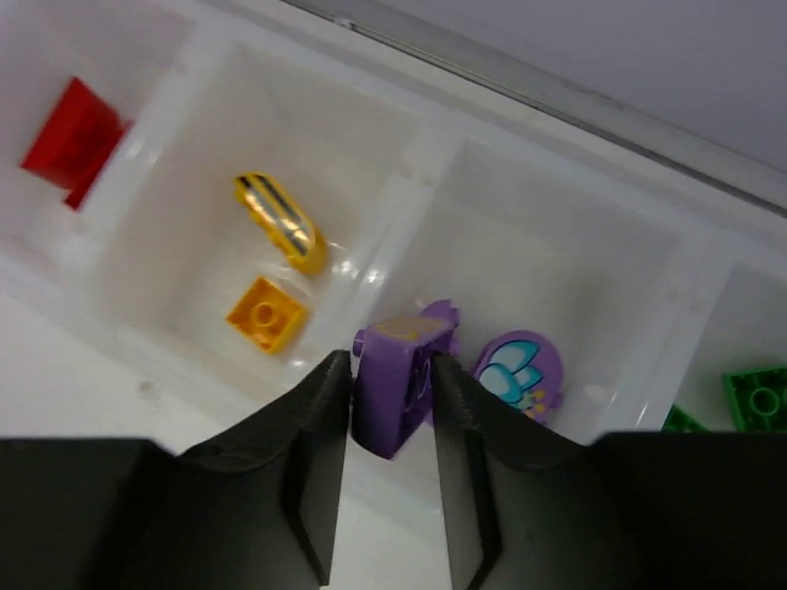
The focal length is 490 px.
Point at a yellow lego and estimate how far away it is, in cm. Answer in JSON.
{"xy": [266, 316], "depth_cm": 26.1}
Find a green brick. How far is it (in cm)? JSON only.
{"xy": [755, 392], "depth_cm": 23.6}
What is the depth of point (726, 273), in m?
0.190
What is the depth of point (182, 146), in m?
0.229
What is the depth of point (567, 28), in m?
0.250
